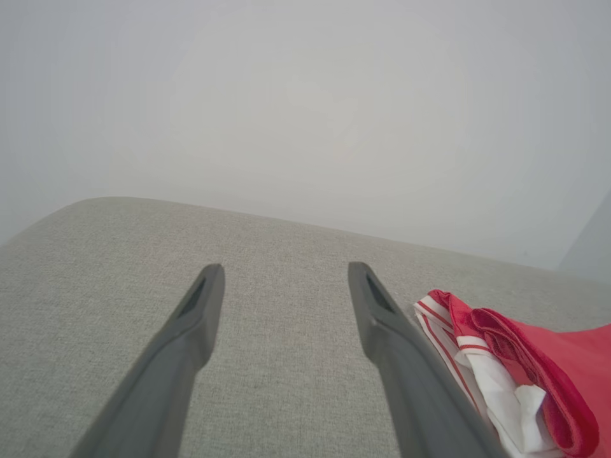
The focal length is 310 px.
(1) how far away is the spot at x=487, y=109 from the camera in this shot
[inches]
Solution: 23.0 inches
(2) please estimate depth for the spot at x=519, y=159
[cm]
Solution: 63.6 centimeters
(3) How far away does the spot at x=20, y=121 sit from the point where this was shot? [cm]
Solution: 55.1 centimeters
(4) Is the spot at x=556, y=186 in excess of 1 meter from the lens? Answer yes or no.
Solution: no
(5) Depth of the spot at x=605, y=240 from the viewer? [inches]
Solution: 28.9 inches
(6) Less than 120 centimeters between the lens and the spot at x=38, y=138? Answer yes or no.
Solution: yes
